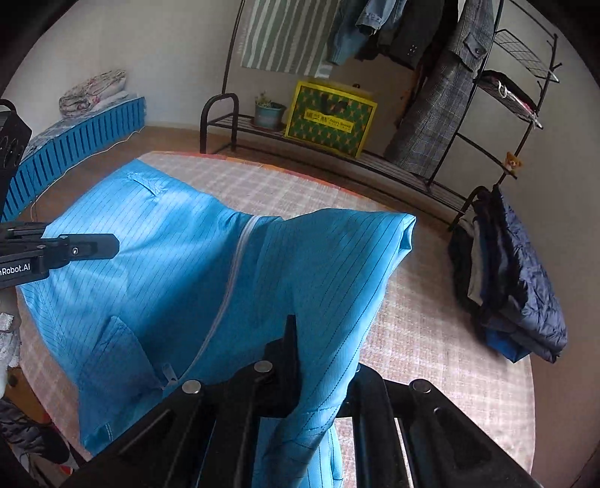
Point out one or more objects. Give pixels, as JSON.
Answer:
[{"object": "zipper", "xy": [233, 273]}]

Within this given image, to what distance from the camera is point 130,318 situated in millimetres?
134

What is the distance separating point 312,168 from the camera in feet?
3.92

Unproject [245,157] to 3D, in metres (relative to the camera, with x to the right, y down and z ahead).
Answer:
(-0.303, -0.562, 1.146)

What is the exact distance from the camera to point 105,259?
0.12 metres

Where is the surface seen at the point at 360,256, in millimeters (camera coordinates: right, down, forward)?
(26, -1, 95)

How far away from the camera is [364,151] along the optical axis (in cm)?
102.1

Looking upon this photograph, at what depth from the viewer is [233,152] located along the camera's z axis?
3.878 feet

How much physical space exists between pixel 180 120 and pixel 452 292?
197.7 cm

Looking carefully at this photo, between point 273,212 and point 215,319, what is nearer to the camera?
point 215,319

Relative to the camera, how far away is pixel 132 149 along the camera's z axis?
1115mm

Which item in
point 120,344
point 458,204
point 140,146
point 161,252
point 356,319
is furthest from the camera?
point 140,146

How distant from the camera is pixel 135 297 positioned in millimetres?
139

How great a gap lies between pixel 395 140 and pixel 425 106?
18.2 centimetres

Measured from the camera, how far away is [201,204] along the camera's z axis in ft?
0.62

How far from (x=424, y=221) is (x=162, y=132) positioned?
1.93 meters

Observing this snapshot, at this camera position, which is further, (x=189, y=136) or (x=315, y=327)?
(x=189, y=136)

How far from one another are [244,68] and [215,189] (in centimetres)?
115.2
